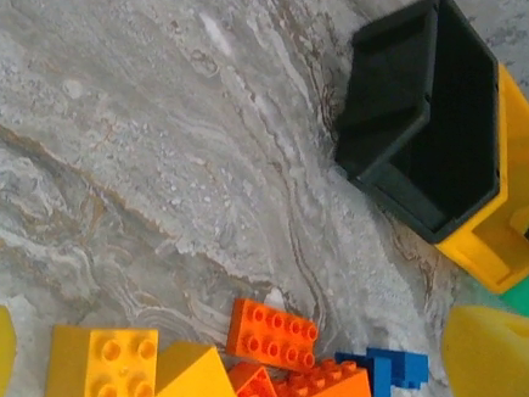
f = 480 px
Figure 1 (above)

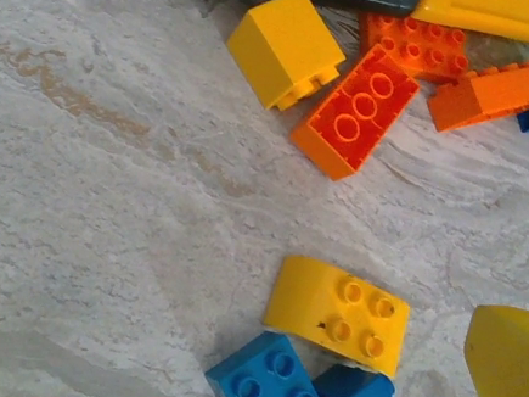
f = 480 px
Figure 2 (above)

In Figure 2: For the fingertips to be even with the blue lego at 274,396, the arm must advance 0.052 m.
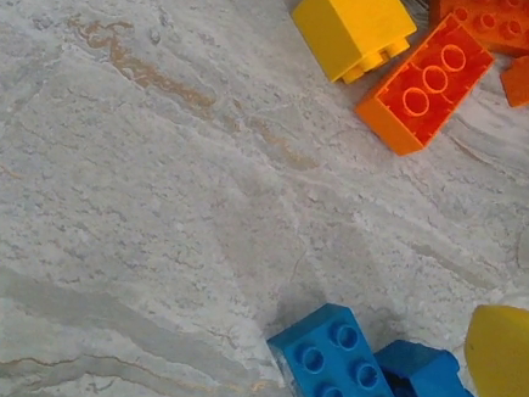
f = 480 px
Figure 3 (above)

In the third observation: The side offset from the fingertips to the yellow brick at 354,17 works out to 0.053 m right.
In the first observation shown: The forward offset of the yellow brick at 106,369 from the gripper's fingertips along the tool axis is 0.062 m.
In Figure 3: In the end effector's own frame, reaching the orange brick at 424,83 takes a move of 0.088 m right, 0.008 m up and 0.138 m forward.
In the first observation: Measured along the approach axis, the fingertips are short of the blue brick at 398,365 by 0.166 m.
